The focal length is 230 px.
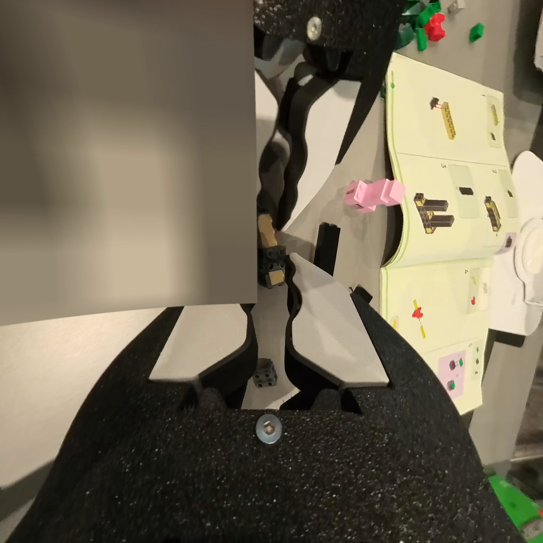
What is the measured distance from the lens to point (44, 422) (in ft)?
0.434

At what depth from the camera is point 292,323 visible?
80 millimetres

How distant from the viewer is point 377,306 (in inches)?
8.72

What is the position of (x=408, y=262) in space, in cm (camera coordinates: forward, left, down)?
(21.6, -13.0, -0.8)

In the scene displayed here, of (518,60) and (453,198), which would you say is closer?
(453,198)

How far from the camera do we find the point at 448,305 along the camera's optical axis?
258mm

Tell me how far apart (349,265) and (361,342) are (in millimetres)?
140

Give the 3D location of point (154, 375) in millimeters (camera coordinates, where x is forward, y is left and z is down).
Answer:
(64, 33, 29)

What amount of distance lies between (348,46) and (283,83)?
0.292 ft

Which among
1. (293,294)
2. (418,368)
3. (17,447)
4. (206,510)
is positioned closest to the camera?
(206,510)

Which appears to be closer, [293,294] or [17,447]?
[293,294]

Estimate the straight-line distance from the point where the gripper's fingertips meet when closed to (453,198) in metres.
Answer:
0.194

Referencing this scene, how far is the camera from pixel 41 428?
0.434 feet

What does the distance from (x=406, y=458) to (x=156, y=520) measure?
0.047 m

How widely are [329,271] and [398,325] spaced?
0.108 metres

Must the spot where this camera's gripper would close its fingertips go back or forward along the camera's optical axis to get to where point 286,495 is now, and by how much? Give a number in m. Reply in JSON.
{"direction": "back", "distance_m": 0.103}

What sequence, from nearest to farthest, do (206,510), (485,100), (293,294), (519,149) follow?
(206,510), (293,294), (485,100), (519,149)

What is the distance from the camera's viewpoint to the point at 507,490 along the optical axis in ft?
1.051

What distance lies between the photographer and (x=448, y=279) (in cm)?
25.1

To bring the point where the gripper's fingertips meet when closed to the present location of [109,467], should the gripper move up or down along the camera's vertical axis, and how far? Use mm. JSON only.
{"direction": "down", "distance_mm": 47}

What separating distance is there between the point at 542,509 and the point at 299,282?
1.671ft

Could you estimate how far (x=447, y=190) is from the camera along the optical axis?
0.213 metres

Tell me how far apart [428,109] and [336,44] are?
18.5cm

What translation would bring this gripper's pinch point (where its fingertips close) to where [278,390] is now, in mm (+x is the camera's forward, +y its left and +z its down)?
(47, -6, 109)

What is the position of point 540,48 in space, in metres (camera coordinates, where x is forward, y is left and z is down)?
(0.243, -0.286, -0.237)

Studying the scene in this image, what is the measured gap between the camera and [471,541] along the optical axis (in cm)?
3.6

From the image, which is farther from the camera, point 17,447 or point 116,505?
point 17,447
